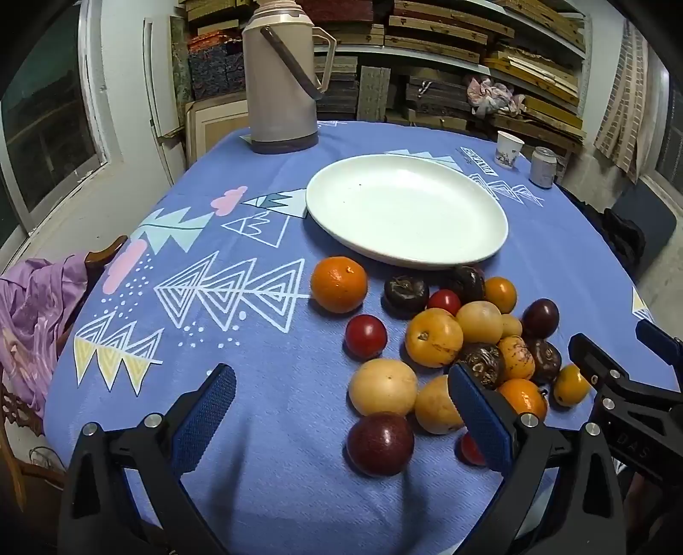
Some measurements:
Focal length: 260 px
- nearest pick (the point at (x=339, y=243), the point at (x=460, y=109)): The point at (x=339, y=243).
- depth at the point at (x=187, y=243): 291 millimeters.
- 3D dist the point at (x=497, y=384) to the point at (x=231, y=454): 193 millimeters.
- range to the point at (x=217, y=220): 324 millimeters.
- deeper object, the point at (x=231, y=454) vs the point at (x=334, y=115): The point at (x=334, y=115).
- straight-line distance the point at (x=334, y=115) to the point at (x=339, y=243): 1349 millimeters.
